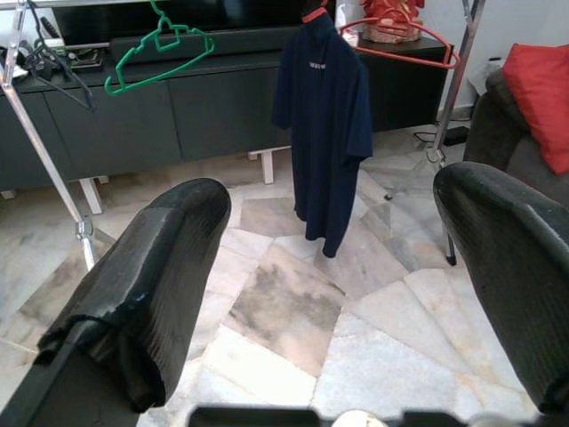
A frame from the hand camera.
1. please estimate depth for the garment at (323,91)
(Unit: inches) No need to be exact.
35
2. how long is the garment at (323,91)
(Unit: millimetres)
655
